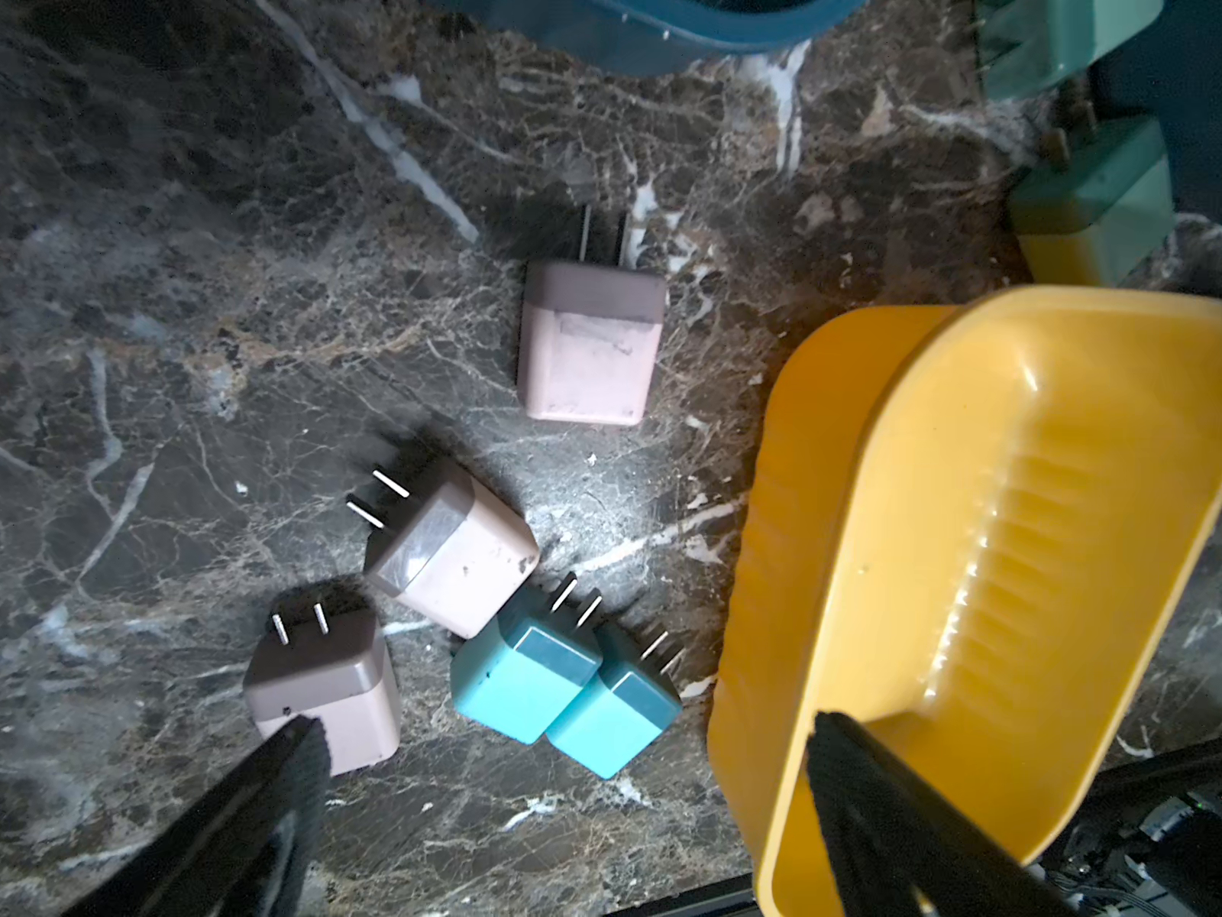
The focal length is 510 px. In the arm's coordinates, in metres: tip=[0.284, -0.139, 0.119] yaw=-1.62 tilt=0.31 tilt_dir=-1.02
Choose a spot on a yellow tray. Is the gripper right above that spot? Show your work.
Yellow tray: at (1003, 450)
Going straight down, the gripper lands at: (502, 543)
Offset right in the picture ≈ 0.237 m
Offset up in the picture ≈ 0.005 m
Picture right, in the arm's axes = (cos(yaw), sin(yaw)) = (cos(-1.62), sin(-1.62)) = (-0.049, -0.999)
Picture up, in the arm's axes = (-sin(yaw), cos(yaw)) = (0.999, -0.049)
Move = offset right × picture right + offset up × picture up = 0.237 × (-0.049, -0.999) + 0.005 × (0.999, -0.049) = (-0.007, -0.237) m
Goal = tip + move = (0.284, -0.139) + (-0.007, -0.237) = (0.277, -0.376) m
Distance to move = √((-0.007)² + (-0.237)²) = 0.237 m
Lined up (within 0.02 m)? 0.237 ≥ 0.02, so no
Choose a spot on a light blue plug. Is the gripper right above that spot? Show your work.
Light blue plug: at (626, 708)
Going straight down, the gripper lands at: (502, 543)
Offset right in the picture ≈ 0.046 m
Offset up in the picture ≈ -0.072 m
Picture right, in the arm's axes = (cos(yaw), sin(yaw)) = (cos(-1.62), sin(-1.62)) = (-0.049, -0.999)
Picture up, in the arm's axes = (-sin(yaw), cos(yaw)) = (0.999, -0.049)
Move = offset right × picture right + offset up × picture up = 0.046 × (-0.049, -0.999) + (-0.072) × (0.999, -0.049) = (-0.074, -0.042) m
Goal = tip + move = (0.284, -0.139) + (-0.074, -0.042) = (0.210, -0.181) m
Distance to move = √((-0.074)² + (-0.042)²) = 0.085 m
Lined up (within 0.02 m)? 0.085 ≥ 0.02, so no
